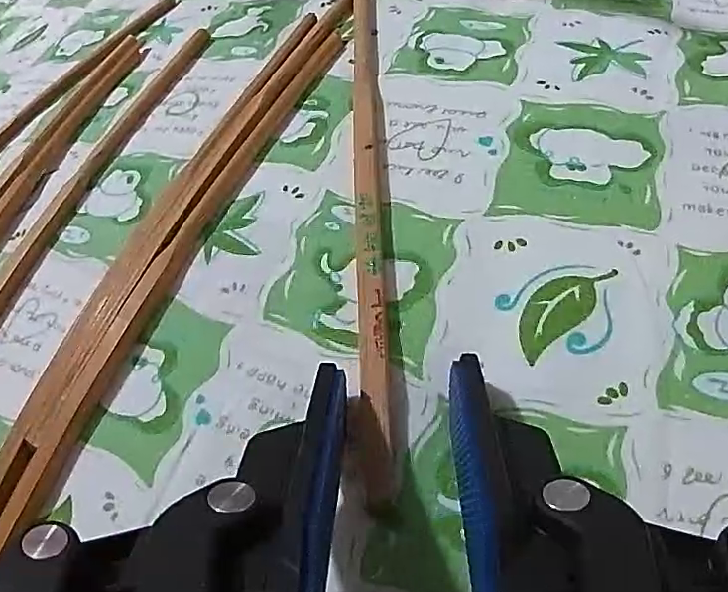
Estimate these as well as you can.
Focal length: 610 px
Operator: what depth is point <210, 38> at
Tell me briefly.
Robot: Looks like 0.228 m.
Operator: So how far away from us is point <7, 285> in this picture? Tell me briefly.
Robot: Roughly 0.171 m from the viewpoint.
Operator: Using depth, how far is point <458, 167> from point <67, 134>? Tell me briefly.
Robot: Roughly 0.150 m.
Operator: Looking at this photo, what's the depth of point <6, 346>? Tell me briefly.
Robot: Depth: 0.161 m.
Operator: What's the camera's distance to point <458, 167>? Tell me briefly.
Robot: Estimated at 0.162 m.
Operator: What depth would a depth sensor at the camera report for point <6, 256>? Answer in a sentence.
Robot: Its depth is about 0.181 m.
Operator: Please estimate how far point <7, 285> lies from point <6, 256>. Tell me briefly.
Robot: approx 0.016 m
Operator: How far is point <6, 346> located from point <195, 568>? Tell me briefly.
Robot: About 0.129 m, straight-line.
